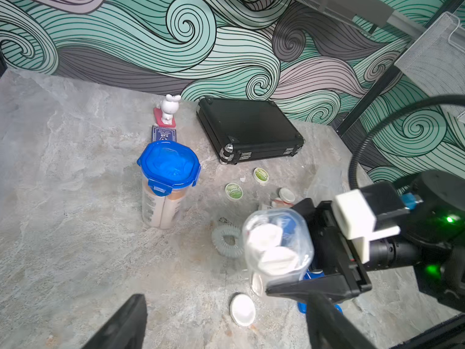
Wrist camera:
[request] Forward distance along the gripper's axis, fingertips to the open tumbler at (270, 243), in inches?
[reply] 3.7 in.
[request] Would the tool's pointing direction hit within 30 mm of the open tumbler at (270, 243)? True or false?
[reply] false
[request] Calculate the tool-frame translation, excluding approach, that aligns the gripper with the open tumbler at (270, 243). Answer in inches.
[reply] Right: 1.7 in / down: 2.1 in.
